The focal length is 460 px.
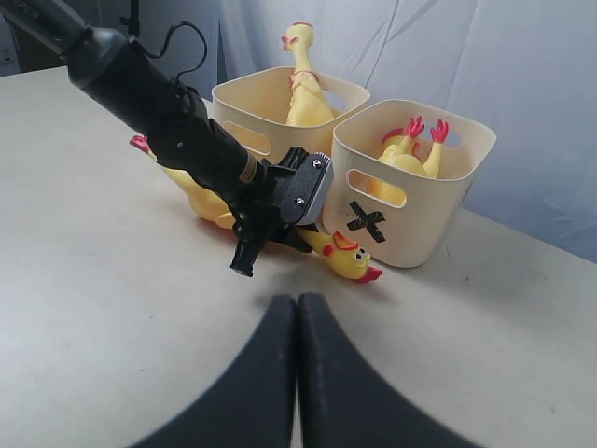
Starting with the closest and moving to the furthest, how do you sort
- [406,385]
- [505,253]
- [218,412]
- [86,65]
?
[218,412]
[86,65]
[406,385]
[505,253]

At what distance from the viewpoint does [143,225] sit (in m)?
0.603

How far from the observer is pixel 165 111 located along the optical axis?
0.367 meters

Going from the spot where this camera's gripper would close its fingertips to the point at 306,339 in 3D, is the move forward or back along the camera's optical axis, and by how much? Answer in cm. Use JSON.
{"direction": "back", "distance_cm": 2.8}

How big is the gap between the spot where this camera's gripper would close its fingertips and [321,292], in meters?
0.427

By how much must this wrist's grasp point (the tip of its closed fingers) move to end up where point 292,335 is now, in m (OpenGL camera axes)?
(0.000, 0.005, 0.026)

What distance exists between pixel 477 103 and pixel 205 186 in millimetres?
577

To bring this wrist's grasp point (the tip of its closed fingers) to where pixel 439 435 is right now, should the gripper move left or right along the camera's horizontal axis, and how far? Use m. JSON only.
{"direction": "right", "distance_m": 0.019}

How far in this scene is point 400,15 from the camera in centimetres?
84.6

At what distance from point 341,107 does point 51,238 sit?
1.647ft

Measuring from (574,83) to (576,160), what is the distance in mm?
122

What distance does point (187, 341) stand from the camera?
0.457 metres

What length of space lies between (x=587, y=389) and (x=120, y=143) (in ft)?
2.395

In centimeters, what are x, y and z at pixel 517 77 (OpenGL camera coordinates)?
(36.2, 20.9, -76.1)

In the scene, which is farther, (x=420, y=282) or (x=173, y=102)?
(x=420, y=282)

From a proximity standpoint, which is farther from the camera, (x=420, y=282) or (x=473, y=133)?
(x=473, y=133)

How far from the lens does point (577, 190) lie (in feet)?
2.507

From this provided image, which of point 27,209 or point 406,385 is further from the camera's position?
point 27,209

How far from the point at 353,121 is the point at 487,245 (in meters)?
0.266

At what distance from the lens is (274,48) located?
1074 mm

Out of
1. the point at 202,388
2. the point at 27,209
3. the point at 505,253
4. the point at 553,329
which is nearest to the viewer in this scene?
the point at 202,388

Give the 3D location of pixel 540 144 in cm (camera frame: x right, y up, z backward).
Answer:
(40.7, 10.0, -77.5)

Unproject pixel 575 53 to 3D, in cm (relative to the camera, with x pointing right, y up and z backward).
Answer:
(42.0, 22.7, -69.9)

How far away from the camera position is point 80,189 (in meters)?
0.653

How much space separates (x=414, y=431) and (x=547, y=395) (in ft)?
1.607

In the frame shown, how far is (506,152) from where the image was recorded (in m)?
0.815

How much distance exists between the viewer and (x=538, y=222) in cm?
82.4
